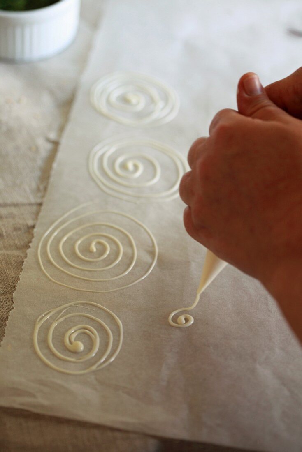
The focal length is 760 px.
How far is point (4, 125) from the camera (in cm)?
62.1
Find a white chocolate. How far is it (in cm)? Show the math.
Location: (91, 249)
Edges: (38, 245), (157, 253)
Size in pixels = √((157 − 38)² + (253 − 245)²) = 119 px
Actual size ≈ 8.5 cm
Depth = focal length × actual size ÷ size in pixels = 760 × 8.5 ÷ 119 = 54.3 cm
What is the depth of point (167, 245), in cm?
54.8
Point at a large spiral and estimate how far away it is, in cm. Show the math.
Location: (97, 250)
Edges: (38, 249), (157, 250)
Size in pixels = √((157 − 38)² + (250 − 249)²) = 119 px
Actual size ≈ 8.5 cm
Depth = focal length × actual size ÷ size in pixels = 760 × 8.5 ÷ 119 = 54.3 cm
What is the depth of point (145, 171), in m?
0.604
